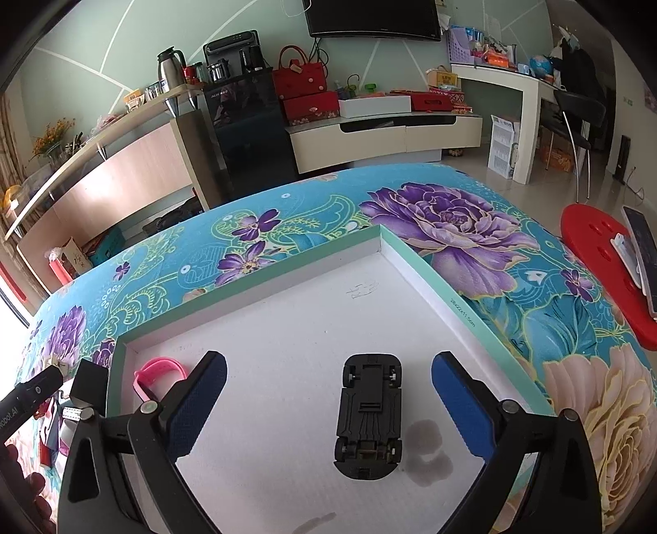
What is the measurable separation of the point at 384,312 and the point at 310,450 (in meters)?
0.12

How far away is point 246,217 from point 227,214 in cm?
4.3

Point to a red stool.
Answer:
(604, 271)

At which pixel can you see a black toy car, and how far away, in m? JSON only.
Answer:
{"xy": [370, 415], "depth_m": 0.120}

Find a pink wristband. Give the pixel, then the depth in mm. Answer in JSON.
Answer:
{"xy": [157, 373], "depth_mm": 178}

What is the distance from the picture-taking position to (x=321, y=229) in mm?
288

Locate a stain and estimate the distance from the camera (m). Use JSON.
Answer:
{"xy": [427, 448], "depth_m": 0.119}

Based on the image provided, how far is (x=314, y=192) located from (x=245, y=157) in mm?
936

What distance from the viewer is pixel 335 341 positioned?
0.609ft

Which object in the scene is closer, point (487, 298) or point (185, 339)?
point (487, 298)

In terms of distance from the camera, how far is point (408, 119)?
3.811 feet

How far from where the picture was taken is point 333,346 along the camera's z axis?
0.18 metres

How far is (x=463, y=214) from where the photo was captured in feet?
0.88

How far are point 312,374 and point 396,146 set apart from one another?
4.669 feet

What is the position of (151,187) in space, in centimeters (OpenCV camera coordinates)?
(-101.1, -54.6, 111.7)

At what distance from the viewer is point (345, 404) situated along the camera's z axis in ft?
0.42

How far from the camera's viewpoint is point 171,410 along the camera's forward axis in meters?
0.06

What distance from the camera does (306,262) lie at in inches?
8.83

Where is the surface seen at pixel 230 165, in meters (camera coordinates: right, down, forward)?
(-0.468, -0.570, 1.066)

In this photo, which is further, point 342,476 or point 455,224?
point 455,224

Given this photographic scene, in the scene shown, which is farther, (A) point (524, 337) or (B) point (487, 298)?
(B) point (487, 298)

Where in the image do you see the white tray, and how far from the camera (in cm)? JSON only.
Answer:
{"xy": [457, 302], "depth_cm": 16.0}
